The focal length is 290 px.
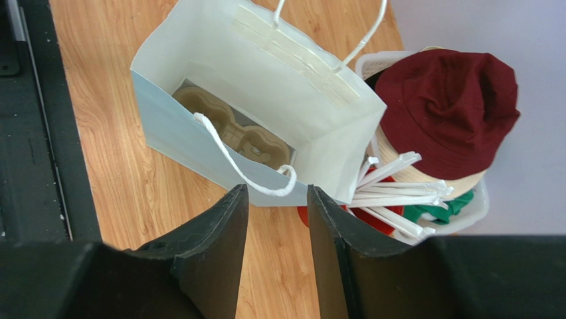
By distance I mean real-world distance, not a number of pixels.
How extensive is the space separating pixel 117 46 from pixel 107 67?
3.9 cm

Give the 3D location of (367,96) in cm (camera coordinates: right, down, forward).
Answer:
(9.1, -6.3, 29.5)

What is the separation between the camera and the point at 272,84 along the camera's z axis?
1.164 ft

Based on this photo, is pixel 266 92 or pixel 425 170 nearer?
pixel 266 92

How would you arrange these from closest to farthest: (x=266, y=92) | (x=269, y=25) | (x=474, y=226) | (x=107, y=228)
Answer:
1. (x=269, y=25)
2. (x=266, y=92)
3. (x=107, y=228)
4. (x=474, y=226)

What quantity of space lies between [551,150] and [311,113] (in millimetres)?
444

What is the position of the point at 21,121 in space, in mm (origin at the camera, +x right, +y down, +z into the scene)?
(-356, -50, 391)

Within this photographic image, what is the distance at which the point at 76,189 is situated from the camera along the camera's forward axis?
41.0 cm

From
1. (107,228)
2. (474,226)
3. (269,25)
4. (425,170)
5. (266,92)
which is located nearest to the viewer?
(269,25)

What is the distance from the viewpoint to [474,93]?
410mm

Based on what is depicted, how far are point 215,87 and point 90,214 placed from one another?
25.8cm

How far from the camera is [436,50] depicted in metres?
0.519

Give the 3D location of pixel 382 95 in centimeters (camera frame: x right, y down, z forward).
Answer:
(17.9, -10.8, 49.7)

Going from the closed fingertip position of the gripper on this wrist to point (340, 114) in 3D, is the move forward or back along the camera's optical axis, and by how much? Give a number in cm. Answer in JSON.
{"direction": "forward", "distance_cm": 18.9}

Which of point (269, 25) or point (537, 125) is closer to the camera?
point (269, 25)

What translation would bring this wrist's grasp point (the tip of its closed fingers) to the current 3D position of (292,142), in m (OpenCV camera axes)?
(0.021, -0.041, 0.304)

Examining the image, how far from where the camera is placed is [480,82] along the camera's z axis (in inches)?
16.96

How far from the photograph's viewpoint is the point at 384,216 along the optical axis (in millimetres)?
433

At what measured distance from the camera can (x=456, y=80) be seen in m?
0.442

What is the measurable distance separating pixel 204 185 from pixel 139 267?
0.442 m

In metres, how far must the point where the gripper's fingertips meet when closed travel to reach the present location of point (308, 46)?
0.188

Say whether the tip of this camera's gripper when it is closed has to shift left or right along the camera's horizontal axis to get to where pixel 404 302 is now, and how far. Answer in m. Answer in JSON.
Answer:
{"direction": "right", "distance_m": 0.019}

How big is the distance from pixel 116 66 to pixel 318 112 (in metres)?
0.330

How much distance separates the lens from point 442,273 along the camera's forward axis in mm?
33

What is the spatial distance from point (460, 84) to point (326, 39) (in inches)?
11.59

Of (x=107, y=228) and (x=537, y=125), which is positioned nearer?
(x=107, y=228)

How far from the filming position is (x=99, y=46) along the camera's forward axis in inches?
17.45
